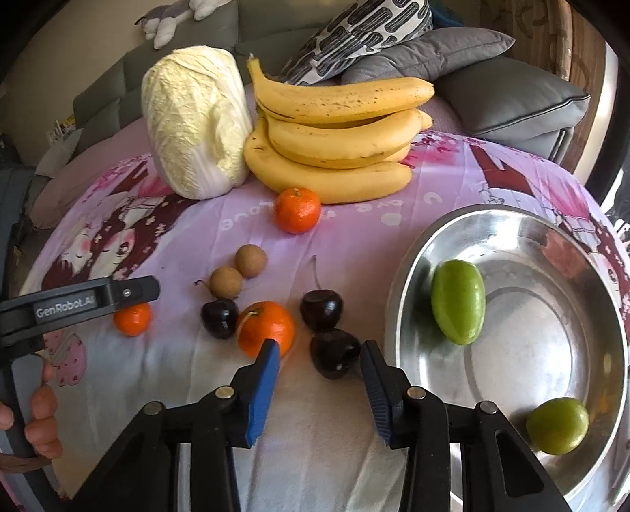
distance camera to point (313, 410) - 5 inches
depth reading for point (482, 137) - 13 inches
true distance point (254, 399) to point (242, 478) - 3 inches
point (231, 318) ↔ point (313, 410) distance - 3 inches
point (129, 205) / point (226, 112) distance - 9 inches
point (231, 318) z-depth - 6 inches
